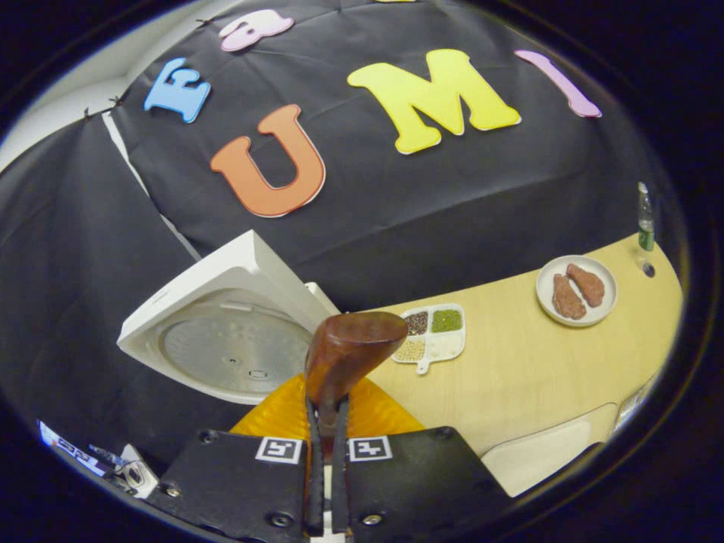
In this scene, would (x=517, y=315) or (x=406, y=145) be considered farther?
(x=406, y=145)

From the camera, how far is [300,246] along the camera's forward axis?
0.644m

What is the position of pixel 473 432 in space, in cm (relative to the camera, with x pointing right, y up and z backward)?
(19.5, -28.3, -27.1)

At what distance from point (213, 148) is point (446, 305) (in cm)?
74.8

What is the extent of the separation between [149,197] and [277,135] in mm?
407

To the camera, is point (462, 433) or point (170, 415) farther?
point (170, 415)

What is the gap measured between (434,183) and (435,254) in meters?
0.208

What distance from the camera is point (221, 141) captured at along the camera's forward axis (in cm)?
46.5

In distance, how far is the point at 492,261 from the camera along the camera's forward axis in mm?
605

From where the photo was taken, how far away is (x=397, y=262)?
64.7 cm

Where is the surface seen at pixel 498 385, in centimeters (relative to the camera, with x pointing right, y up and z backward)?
(25.0, -21.7, -33.0)

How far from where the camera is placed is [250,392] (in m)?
0.254

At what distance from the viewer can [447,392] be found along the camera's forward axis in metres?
0.367

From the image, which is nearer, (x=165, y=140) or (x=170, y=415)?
(x=165, y=140)

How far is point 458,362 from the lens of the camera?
0.414m

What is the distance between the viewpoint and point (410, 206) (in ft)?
1.884

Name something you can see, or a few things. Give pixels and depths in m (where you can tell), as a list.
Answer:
- rice tray (535, 460)
- cooker lid (222, 342)
- bottle (645, 222)
- divided seasoning dish (431, 336): 0.488 m

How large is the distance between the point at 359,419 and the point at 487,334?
446mm
